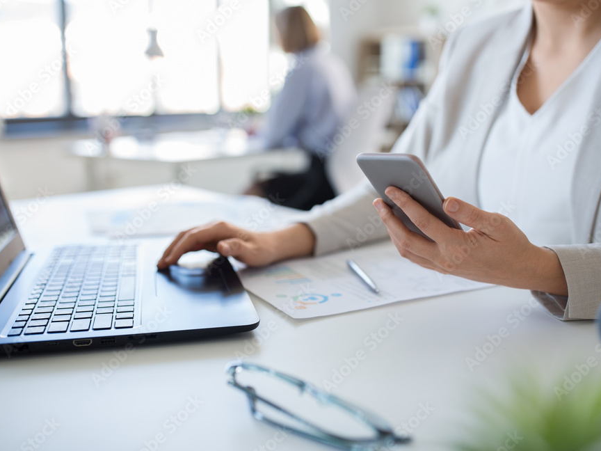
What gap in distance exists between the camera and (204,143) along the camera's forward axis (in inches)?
138

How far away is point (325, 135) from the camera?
3.22 m

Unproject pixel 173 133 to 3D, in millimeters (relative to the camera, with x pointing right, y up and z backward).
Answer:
(-1006, 731, -4432)

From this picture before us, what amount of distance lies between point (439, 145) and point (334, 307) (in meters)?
0.55

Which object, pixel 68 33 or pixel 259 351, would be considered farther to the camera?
pixel 68 33

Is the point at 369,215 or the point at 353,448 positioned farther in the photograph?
the point at 369,215

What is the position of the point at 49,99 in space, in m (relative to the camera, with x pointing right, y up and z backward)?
(-1.79, 0.90, -4.01)

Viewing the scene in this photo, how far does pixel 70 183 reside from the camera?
4.03 m

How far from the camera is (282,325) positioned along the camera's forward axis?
0.68 m

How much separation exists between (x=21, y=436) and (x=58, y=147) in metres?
3.84

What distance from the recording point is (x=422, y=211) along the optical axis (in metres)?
0.65

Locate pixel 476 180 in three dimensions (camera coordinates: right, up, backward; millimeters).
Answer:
(343, 87, -1077)

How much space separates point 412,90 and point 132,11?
8.49 feet

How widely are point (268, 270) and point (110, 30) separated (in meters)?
3.75

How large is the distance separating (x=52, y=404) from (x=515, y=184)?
2.76ft

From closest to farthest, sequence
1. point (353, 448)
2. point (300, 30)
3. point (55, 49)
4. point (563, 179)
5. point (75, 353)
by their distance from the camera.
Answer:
point (353, 448)
point (75, 353)
point (563, 179)
point (300, 30)
point (55, 49)

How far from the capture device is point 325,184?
313cm

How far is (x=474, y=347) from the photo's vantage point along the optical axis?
0.61 m

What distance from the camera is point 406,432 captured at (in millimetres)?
455

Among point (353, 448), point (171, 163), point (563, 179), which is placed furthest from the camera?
point (171, 163)

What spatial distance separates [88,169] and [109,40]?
1.21 m

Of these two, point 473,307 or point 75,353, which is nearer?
point 75,353

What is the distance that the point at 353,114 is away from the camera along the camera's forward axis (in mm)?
3074
